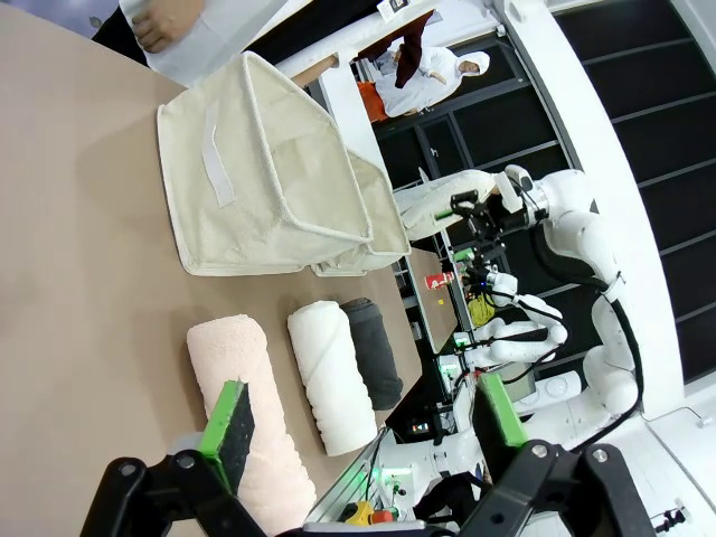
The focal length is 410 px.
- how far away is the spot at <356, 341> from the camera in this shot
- About 69.9 centimetres
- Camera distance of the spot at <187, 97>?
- About 41.1 centimetres
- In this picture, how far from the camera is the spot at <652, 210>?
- About 330.6 centimetres
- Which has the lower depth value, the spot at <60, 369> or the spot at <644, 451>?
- The spot at <60, 369>
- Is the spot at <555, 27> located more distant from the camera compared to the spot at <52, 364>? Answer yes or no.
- Yes
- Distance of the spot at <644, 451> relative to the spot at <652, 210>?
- About 234.7 centimetres
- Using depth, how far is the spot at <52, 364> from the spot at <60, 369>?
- About 0.8 centimetres
